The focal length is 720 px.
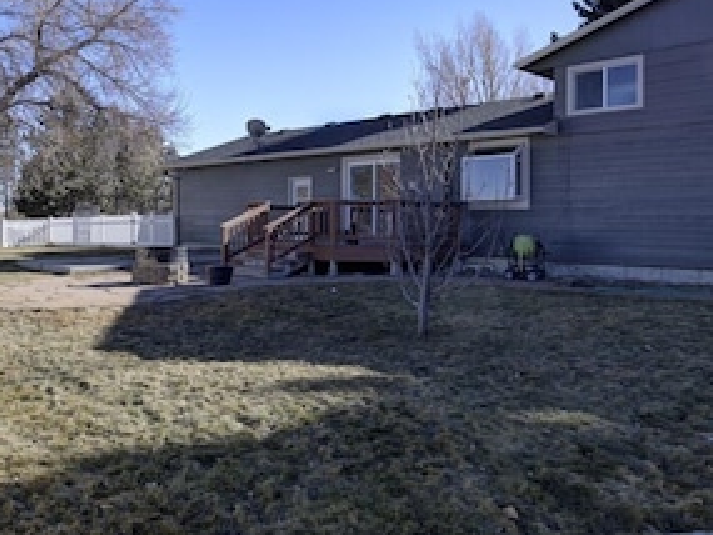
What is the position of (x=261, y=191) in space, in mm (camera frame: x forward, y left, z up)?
(19588, 2681, 2119)

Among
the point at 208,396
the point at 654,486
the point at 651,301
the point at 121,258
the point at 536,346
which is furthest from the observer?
the point at 121,258

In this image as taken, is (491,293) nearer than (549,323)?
No

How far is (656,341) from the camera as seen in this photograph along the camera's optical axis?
334 inches

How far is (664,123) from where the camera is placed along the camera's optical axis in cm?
1345

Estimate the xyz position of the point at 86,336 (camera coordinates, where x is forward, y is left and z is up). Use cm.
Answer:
(855, 334, -85)

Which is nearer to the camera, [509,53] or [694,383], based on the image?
[694,383]

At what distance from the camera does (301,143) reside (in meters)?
19.0

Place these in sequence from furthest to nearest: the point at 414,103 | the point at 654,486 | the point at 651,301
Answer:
1. the point at 414,103
2. the point at 651,301
3. the point at 654,486

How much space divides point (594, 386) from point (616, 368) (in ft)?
2.58

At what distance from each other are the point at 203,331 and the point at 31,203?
35.2m

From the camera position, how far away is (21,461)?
4216mm

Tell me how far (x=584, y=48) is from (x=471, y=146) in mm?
2794

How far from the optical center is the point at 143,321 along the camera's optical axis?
31.5ft

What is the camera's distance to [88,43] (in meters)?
20.9

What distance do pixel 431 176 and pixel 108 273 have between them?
9.24 m

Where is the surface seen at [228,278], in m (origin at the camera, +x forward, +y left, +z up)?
(13.31, 2.43, -0.19)

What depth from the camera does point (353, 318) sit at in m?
9.50

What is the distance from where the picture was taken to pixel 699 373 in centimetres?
715

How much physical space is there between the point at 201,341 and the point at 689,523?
556 cm

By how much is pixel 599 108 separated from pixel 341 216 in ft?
17.1

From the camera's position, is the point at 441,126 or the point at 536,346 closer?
the point at 536,346

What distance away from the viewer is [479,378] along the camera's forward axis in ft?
21.9
